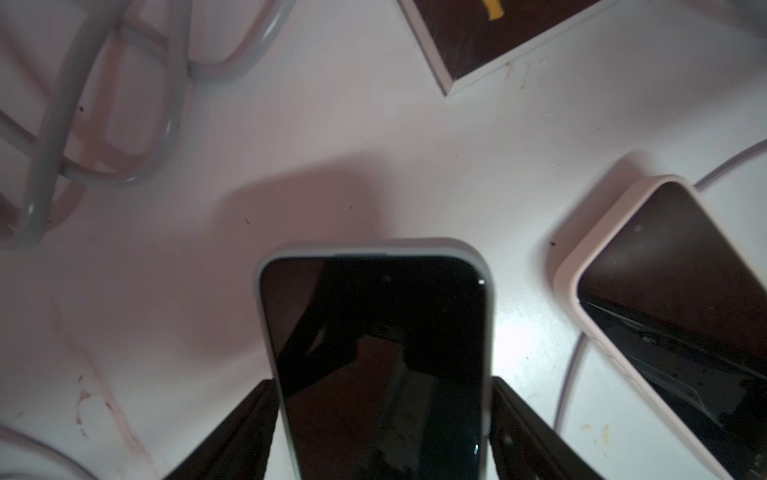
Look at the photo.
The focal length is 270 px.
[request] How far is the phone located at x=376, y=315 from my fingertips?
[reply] That's about 32 mm.
